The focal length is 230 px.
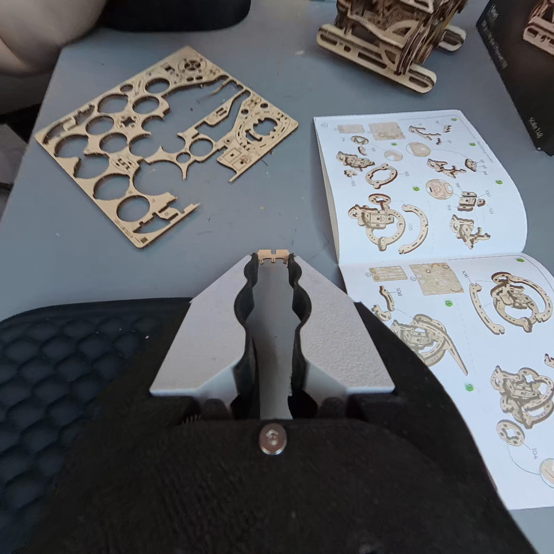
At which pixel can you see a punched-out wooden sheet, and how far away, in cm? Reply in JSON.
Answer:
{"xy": [162, 144], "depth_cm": 21.6}

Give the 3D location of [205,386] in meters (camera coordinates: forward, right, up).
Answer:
(0.064, -0.020, -0.030)

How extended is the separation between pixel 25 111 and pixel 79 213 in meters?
0.391

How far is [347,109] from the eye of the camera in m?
0.229

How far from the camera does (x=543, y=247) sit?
0.588 feet

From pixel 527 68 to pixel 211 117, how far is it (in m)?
0.296

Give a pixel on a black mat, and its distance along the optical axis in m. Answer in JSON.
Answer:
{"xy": [60, 359], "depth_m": 0.140}

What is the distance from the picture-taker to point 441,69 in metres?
0.247

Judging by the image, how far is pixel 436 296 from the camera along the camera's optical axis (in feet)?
0.517

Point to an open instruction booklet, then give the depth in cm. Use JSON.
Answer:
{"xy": [434, 239], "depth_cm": 17.3}

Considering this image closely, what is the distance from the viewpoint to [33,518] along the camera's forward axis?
0.115 meters

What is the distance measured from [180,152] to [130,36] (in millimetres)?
193

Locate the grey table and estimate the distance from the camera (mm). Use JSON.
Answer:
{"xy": [224, 215], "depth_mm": 192}

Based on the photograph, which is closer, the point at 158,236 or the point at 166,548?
the point at 166,548

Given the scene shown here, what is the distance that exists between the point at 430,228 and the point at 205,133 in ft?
0.700

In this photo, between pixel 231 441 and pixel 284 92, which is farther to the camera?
pixel 284 92

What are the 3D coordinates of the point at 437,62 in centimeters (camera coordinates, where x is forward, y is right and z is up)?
(25.0, 17.3, 23.1)

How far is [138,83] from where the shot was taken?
0.769 feet

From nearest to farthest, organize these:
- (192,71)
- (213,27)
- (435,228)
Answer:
(435,228) < (192,71) < (213,27)

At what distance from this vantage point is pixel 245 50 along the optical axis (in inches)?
10.20

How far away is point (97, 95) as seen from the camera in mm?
237
